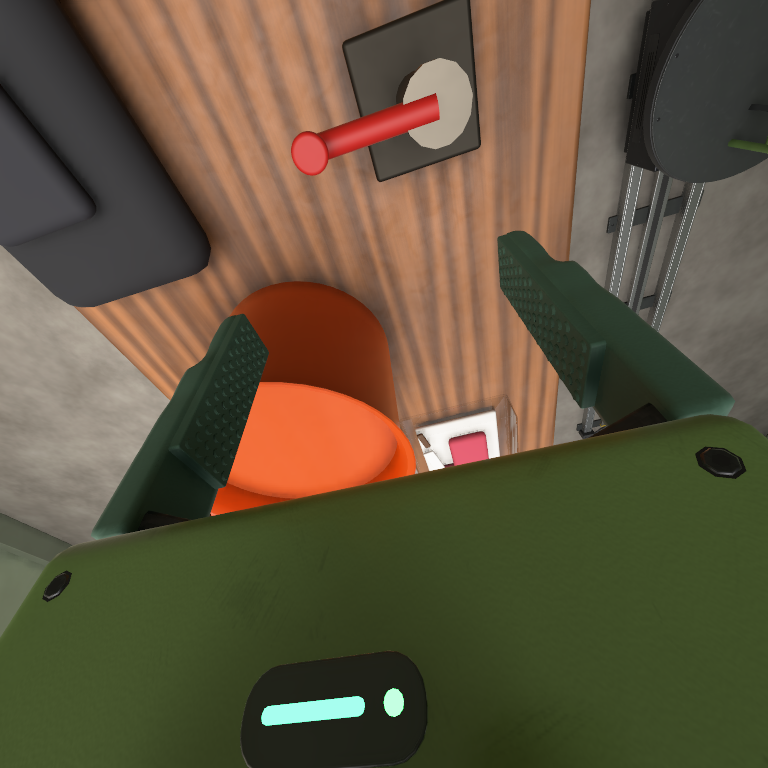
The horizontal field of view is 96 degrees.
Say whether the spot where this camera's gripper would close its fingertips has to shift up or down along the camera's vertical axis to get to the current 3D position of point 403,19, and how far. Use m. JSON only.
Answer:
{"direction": "up", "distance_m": 0.374}

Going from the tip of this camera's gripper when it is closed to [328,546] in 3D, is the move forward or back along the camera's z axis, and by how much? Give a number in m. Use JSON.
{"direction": "back", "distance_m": 0.096}

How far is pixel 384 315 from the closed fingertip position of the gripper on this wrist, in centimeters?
54.5

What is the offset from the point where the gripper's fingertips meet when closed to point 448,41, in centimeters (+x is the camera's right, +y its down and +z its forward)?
(8.0, -36.2, 25.4)

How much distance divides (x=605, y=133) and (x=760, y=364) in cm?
168.5

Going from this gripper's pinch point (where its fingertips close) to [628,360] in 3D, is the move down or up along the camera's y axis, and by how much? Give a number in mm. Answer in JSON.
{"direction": "down", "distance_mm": 30}

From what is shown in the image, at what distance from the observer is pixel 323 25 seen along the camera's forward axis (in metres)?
0.41

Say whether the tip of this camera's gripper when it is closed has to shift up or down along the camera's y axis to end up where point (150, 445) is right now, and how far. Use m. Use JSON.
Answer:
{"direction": "down", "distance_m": 0.052}

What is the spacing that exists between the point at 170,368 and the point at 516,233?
2.584ft

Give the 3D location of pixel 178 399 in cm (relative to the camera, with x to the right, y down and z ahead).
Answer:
(-6.4, 0.5, 10.7)

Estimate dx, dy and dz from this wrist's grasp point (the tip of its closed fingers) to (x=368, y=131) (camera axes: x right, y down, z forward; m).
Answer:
(-0.010, -0.211, 0.190)

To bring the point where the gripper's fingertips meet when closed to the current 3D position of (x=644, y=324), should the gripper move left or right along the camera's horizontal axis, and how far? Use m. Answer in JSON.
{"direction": "right", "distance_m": 0.062}

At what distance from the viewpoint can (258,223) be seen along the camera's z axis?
1.801 ft

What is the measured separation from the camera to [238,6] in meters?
0.39

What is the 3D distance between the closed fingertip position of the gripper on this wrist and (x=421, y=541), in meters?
0.11

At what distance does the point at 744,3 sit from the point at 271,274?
1181 mm

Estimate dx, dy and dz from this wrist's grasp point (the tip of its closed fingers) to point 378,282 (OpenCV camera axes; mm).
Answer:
(-5, -153, 488)

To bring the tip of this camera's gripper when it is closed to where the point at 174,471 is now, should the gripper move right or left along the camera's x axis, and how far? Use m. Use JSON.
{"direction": "left", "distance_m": 0.051}

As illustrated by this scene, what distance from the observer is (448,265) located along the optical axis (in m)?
0.62

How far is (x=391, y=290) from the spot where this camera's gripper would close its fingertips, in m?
0.52
